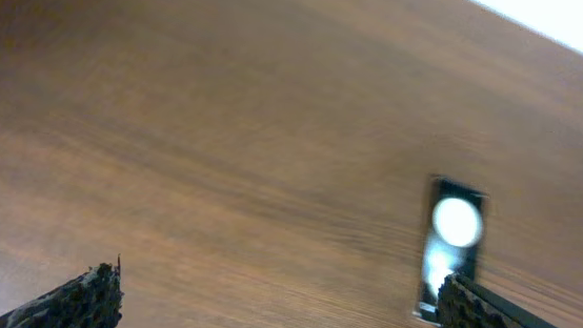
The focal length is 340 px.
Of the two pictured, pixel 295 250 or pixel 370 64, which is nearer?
pixel 295 250

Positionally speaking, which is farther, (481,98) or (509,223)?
(481,98)

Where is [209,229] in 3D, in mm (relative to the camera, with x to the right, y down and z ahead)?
(-81, 65, 337)

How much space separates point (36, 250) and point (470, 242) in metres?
0.45

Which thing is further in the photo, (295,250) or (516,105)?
(516,105)

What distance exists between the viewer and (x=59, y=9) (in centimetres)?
36.3

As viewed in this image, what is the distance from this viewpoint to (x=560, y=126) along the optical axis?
49.9 cm

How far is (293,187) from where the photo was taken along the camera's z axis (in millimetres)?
372

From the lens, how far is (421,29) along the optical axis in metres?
0.48

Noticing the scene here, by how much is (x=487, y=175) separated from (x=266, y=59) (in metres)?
0.32

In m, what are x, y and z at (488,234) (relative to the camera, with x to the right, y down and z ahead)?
(0.241, 0.087, 0.416)

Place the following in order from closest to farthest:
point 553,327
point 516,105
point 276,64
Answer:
point 553,327, point 276,64, point 516,105

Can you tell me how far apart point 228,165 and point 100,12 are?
22.3 cm

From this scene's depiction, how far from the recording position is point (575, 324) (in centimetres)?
41.1

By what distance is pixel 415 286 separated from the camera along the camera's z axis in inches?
14.72

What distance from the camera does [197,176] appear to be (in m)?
0.35

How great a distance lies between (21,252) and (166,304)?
0.13m

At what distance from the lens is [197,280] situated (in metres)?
0.32

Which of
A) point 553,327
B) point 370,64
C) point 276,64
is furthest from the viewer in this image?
point 370,64

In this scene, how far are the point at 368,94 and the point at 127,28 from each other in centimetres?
29.0

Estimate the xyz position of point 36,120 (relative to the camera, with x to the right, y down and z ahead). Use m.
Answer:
(-0.248, -0.042, 0.325)

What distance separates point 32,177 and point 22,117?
0.06 meters

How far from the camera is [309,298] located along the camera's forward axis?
13.49 inches
